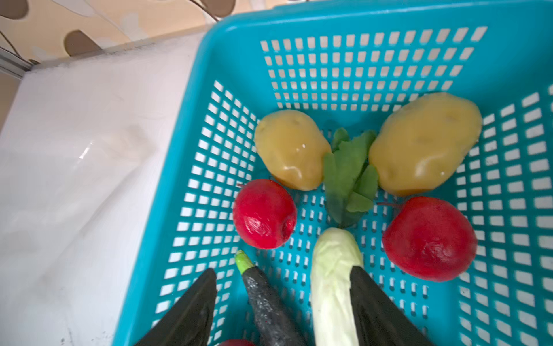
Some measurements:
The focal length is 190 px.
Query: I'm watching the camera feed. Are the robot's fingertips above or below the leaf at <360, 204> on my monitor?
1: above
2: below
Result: 2
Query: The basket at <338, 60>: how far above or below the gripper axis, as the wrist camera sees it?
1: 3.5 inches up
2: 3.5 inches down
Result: 1
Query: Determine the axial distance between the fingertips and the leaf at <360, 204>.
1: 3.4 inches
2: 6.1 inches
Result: 1
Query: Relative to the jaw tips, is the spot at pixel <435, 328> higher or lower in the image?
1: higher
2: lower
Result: 2
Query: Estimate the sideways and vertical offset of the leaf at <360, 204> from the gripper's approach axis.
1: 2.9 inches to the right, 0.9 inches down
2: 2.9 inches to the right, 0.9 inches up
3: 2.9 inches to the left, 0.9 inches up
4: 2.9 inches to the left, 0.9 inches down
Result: 1
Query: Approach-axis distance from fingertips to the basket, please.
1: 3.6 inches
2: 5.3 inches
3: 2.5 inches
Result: 2
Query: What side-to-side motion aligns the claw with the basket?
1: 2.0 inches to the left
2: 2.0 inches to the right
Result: 2
